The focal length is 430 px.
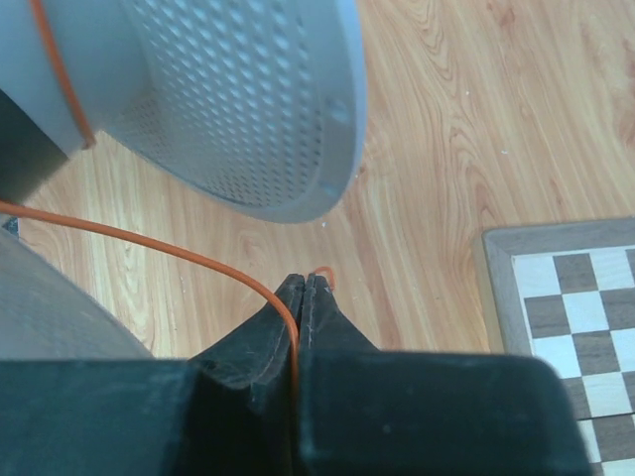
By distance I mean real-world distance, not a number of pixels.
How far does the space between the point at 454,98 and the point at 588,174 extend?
136 millimetres

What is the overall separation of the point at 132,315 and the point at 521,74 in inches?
15.76

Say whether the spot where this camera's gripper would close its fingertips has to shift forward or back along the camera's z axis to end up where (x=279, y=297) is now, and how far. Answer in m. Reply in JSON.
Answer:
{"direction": "back", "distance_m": 0.032}

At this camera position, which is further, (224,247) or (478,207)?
(478,207)

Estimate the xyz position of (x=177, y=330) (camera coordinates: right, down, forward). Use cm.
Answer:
(-10.6, 7.0, 32.0)

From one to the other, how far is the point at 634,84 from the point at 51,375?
1.688 feet

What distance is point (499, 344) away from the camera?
0.314 m

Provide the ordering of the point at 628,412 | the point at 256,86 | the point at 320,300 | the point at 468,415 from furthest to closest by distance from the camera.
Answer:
the point at 628,412 → the point at 320,300 → the point at 256,86 → the point at 468,415

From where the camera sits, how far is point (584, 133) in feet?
1.262

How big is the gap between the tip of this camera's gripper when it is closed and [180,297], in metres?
0.205

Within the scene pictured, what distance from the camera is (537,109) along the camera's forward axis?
0.388m

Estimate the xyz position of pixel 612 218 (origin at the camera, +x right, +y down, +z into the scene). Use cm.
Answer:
(25.6, -1.7, 36.6)

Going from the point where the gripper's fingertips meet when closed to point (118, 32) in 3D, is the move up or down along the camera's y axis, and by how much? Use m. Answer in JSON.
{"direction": "up", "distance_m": 0.062}

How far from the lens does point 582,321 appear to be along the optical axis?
1.036 feet

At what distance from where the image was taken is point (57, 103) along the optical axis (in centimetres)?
8.8

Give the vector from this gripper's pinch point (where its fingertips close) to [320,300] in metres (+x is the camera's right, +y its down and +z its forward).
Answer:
(0.007, 0.000, -0.035)

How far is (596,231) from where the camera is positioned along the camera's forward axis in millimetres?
335

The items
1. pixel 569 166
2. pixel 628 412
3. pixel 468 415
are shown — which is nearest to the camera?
pixel 468 415

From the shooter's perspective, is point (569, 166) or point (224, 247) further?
point (569, 166)

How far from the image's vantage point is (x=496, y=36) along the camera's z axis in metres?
0.405

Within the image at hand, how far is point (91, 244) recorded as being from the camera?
332 mm

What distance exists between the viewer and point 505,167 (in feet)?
1.217

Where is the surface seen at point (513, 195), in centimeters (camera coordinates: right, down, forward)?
(16.9, -3.6, 36.5)

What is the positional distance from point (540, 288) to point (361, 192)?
6.14 inches

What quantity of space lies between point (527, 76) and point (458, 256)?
0.627 ft

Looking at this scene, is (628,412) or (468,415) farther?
(628,412)

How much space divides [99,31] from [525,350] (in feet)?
1.050
